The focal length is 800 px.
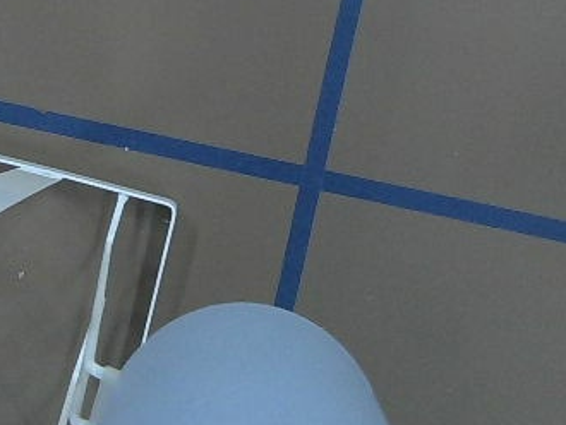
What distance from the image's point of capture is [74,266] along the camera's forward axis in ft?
1.247

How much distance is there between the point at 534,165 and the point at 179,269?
175mm

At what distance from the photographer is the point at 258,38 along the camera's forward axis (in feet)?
1.225

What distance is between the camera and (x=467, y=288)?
1.300 feet

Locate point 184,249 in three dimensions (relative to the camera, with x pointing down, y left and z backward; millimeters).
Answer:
(18, 47, -384)

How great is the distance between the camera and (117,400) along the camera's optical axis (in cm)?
15.6

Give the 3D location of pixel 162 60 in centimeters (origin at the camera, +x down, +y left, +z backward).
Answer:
(-7.2, 5.7, -37.1)

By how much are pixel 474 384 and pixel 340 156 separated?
12.6 cm

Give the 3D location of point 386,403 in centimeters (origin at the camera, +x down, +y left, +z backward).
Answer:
(9.1, -4.9, -40.2)

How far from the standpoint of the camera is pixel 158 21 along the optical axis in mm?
369

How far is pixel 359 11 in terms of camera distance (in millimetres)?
375

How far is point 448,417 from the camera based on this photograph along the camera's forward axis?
1.325 feet

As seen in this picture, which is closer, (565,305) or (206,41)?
(206,41)

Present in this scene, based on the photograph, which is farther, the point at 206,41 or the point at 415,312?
the point at 415,312

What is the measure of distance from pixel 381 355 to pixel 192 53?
0.170 m

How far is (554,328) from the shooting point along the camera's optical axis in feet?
1.318

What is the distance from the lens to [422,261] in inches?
15.48

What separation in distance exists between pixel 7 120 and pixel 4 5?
5.5 centimetres

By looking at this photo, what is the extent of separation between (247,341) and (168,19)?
247mm

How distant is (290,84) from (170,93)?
57mm
